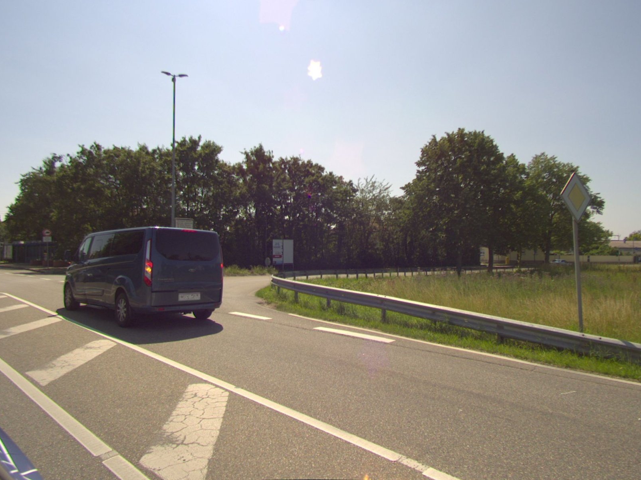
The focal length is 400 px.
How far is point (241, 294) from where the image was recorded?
7.50 meters

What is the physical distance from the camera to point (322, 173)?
4693 cm

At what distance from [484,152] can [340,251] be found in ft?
65.5

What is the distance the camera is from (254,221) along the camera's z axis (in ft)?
155

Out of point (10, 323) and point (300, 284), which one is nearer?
point (10, 323)

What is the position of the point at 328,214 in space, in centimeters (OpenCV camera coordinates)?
(86, -270, 4375)

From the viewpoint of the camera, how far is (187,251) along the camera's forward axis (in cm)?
678

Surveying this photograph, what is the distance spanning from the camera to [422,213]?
4027cm

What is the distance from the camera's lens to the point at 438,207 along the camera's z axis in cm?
4052

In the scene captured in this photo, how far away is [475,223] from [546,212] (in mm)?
10469

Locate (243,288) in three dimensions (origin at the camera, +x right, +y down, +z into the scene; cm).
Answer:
(-146, 89, 753)

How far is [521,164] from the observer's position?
4427 centimetres

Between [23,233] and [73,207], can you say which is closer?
[73,207]

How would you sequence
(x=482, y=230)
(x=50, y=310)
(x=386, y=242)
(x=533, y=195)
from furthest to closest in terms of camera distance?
(x=386, y=242) > (x=533, y=195) > (x=482, y=230) > (x=50, y=310)

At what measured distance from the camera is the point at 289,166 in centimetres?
4408

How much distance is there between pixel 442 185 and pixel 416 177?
11.1ft

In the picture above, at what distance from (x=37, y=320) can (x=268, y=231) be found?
33406 millimetres

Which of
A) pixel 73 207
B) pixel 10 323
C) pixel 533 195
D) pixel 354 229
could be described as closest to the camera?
pixel 10 323

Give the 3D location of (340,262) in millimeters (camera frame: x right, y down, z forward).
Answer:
(2377, 2668, 48419)

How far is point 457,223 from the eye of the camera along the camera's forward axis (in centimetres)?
4122

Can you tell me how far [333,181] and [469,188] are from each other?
47.6 feet

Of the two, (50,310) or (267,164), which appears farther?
(267,164)

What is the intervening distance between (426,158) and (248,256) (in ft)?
113
